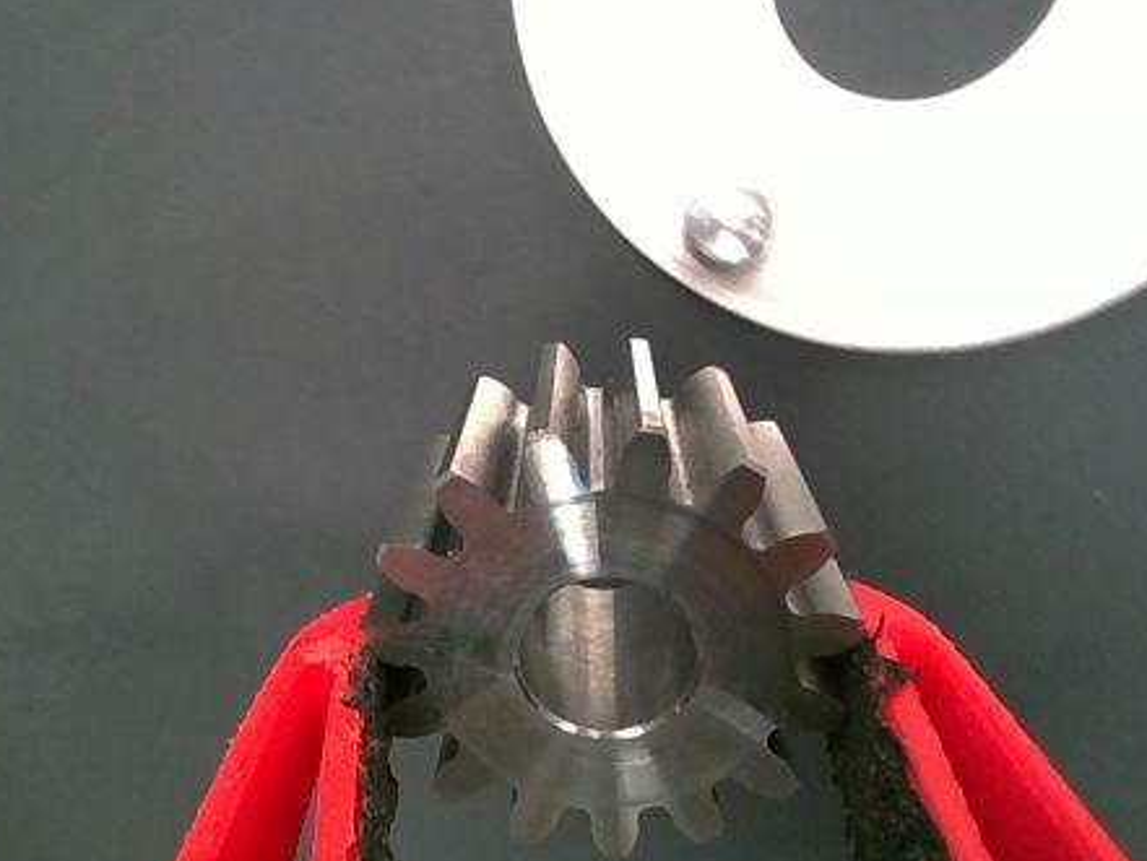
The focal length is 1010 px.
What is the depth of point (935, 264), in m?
0.176
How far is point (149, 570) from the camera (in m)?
0.227
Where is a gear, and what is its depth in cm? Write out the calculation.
Location: (615, 602)
Edge pixels: (491, 381), (709, 836)
Size in the image = sqrt((709 - 491)^2 + (836 - 381)^2) = 505 px
Real size ≈ 4.6 cm
Depth = focal length * real size / size in the image = 1010 * 4.6 / 505 = 9.2 cm
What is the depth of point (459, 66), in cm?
18.9
